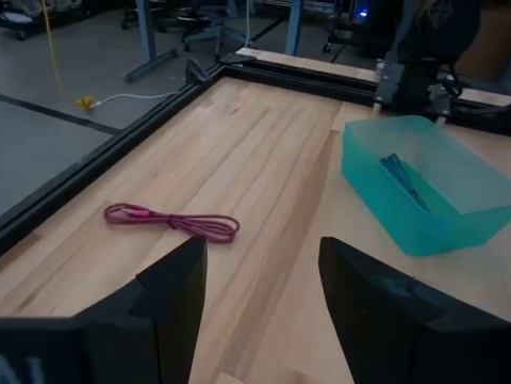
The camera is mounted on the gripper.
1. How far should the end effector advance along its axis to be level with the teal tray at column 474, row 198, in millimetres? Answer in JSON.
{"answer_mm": 282}
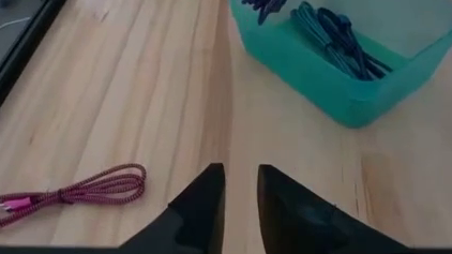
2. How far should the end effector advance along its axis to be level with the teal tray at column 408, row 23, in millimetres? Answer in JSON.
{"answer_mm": 246}
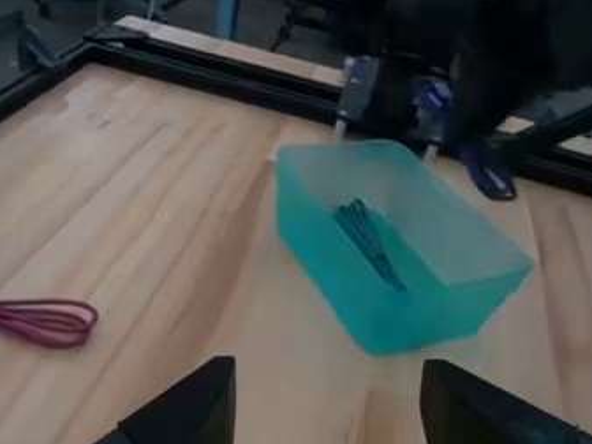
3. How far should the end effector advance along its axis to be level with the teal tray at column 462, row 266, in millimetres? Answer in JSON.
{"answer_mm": 340}
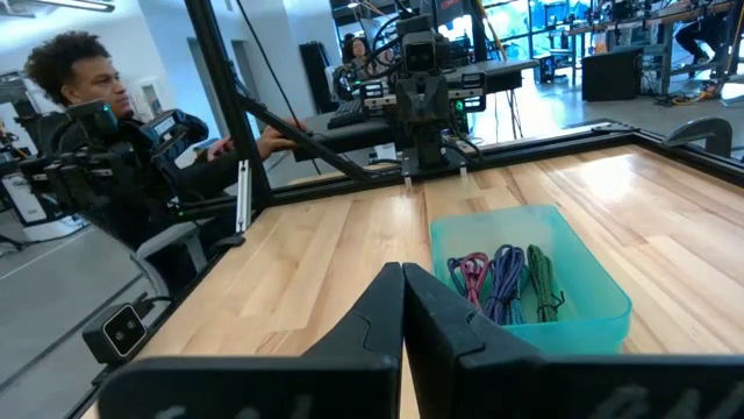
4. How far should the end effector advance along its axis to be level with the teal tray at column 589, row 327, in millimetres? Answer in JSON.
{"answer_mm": 95}
